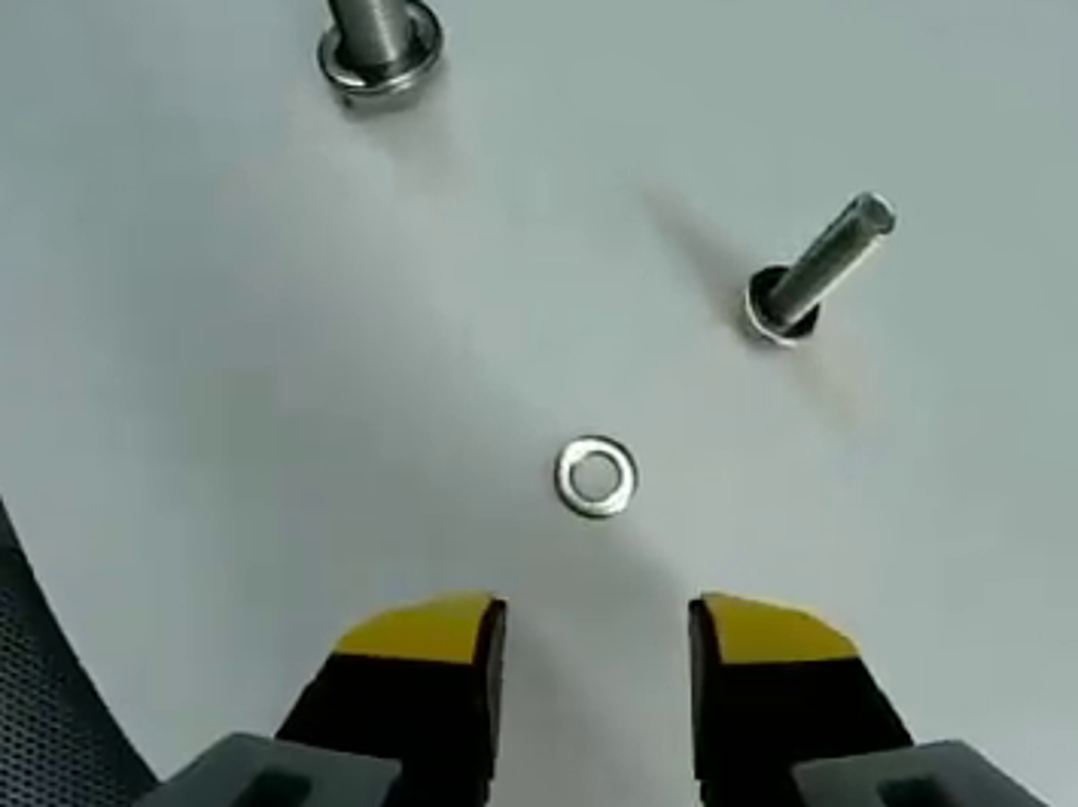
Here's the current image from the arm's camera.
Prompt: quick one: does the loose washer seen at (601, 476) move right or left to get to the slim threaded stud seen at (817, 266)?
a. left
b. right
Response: b. right

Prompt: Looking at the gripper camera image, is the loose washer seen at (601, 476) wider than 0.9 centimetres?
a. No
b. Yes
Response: b. Yes

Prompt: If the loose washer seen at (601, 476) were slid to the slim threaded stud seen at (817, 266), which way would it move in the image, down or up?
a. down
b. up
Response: b. up

